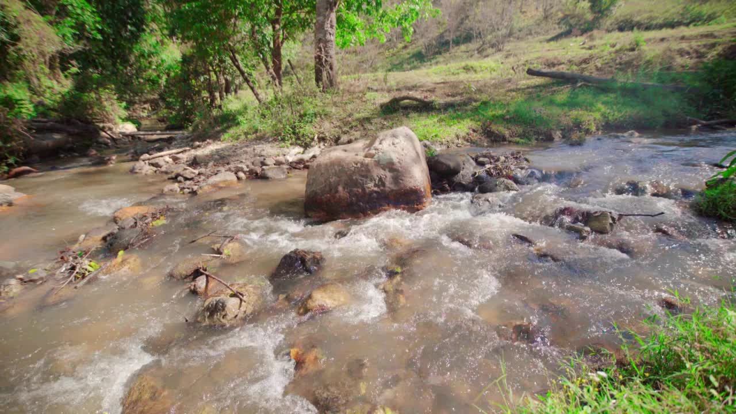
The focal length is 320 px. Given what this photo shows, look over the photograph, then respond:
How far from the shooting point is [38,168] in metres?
9.25

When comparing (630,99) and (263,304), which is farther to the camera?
(630,99)

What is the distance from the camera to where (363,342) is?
2.64 meters

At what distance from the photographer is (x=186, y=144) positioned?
39.2 feet

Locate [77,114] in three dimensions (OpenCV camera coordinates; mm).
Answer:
(-9904, -3170, 10781)

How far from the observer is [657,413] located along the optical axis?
50.7 inches

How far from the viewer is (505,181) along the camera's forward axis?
18.7 ft

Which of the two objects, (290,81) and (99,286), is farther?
(290,81)

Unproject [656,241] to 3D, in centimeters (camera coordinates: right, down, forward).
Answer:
(342, 41, 375)

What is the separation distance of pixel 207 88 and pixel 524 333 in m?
16.1

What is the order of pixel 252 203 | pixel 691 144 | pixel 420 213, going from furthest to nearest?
pixel 691 144 > pixel 252 203 > pixel 420 213

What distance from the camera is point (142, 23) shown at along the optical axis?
11.7 metres

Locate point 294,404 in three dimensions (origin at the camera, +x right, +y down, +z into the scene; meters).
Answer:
(-0.50, 1.35, 2.16)

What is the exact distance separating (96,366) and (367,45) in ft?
53.0

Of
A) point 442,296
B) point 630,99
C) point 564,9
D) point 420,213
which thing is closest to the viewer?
point 442,296

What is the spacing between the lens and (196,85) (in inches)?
570

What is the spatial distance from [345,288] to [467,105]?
941 centimetres

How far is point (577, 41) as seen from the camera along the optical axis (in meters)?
23.8

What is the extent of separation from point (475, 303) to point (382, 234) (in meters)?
1.75

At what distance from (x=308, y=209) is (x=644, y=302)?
4286mm

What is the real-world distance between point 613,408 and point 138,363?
10.5 feet

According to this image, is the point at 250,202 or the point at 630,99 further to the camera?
the point at 630,99

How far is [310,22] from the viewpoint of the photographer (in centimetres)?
1241
